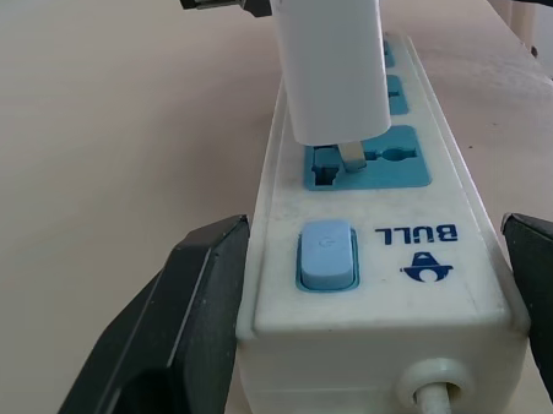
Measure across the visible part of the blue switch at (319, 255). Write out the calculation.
Real span ~ 1.2 cm
Opposite edges: (298, 255), (356, 255)
Span in pixels = 356 - 298 = 58 px
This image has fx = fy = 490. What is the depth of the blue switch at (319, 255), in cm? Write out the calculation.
Depth = focal length * real span / span in pixels = 490 * 1.2 / 58 = 10.1 cm
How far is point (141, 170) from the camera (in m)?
0.19
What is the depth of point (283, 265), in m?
0.10
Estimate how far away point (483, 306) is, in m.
0.09
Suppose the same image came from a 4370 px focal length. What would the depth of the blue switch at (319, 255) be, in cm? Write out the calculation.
Depth = focal length * real span / span in pixels = 4370 * 1.2 / 58 = 90.4 cm
